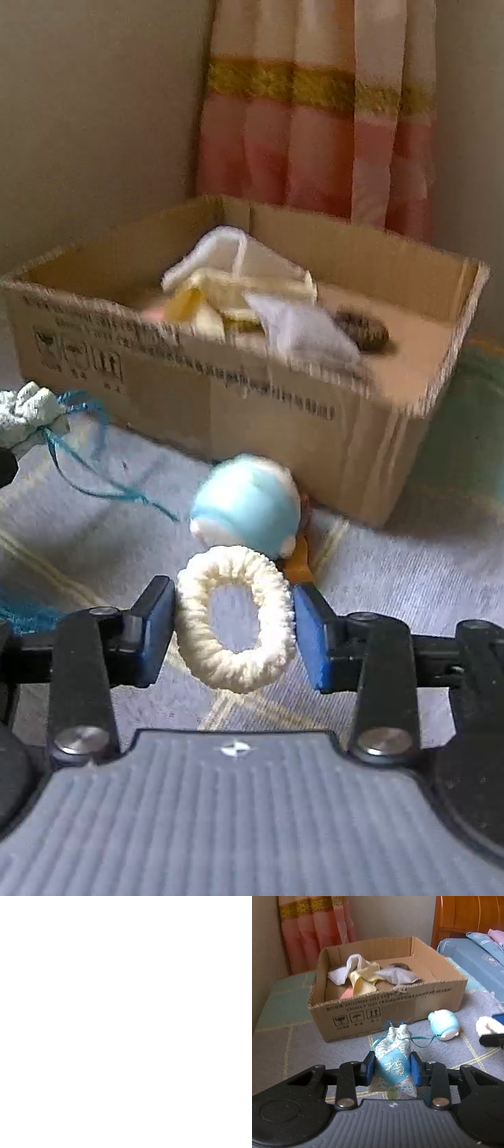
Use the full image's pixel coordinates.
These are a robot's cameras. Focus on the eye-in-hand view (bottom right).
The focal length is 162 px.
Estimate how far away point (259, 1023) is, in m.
0.273
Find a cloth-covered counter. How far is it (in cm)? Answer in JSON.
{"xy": [286, 1044], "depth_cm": 24.1}
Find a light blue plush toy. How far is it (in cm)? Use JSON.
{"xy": [444, 1026], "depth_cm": 23.3}
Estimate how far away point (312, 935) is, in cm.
56.0
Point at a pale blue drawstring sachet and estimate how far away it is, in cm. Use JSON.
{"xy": [393, 1057], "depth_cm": 12.9}
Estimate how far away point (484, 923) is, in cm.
99.6
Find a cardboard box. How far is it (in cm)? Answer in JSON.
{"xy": [386, 1005], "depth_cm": 23.3}
